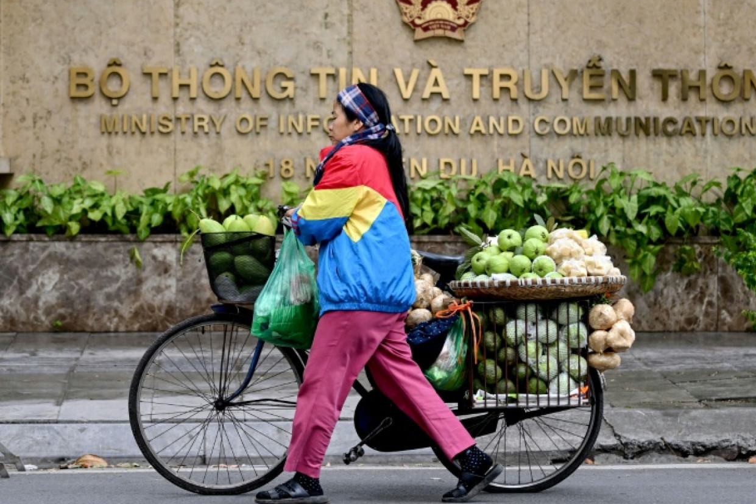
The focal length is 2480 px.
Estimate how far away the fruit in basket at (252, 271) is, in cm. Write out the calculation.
Edge pixels: (234, 257), (265, 281)
Physical size ≈ 16.8 cm
Size in the image = √((265 − 234)² + (281 − 257)²) = 39 px
Depth = focal length × physical size / size in the image = 2480 × 16.8 / 39 = 1068.3 cm
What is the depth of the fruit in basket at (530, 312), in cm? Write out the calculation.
Edge pixels: (515, 312), (542, 312)
Physical size ≈ 11.5 cm
Size in the image = 542 − 515 = 27 px
Depth = focal length × physical size / size in the image = 2480 × 11.5 / 27 = 1056.3 cm
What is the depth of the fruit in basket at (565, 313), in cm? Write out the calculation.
Edge pixels: (551, 314), (583, 314)
Physical size ≈ 14.0 cm
Size in the image = 583 − 551 = 32 px
Depth = focal length × physical size / size in the image = 2480 × 14.0 / 32 = 1085.0 cm
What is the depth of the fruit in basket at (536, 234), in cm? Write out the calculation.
Edge pixels: (524, 233), (548, 233)
Physical size ≈ 11.1 cm
Size in the image = 548 − 524 = 24 px
Depth = focal length × physical size / size in the image = 2480 × 11.1 / 24 = 1147.0 cm
